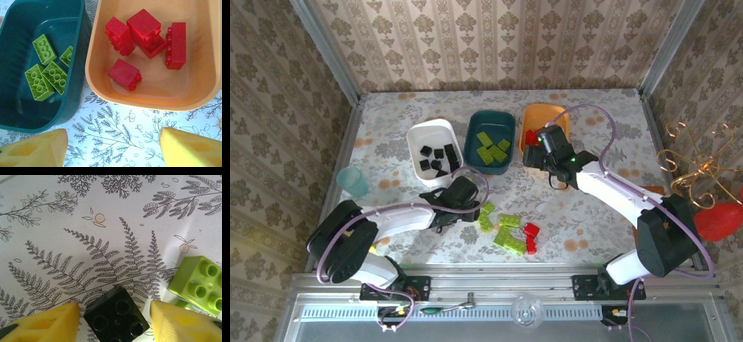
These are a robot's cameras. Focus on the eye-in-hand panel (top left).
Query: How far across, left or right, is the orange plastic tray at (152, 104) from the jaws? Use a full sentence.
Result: Laterally, the orange plastic tray at (152, 104) lies away from the gripper tips by 45 mm to the right.
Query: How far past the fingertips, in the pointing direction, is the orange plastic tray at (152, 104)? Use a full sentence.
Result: Looking down the gripper's axis, the fingertips are behind the orange plastic tray at (152, 104) by 58 mm.
